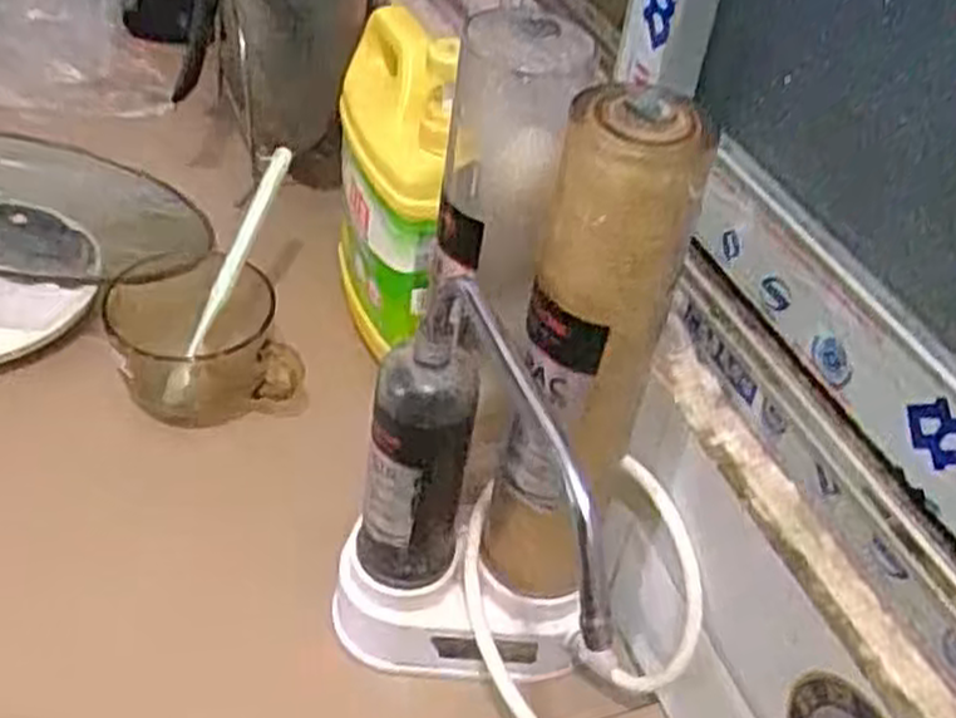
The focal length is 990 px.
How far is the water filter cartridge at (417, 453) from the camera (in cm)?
46.5
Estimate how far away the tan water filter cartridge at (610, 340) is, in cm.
43.4
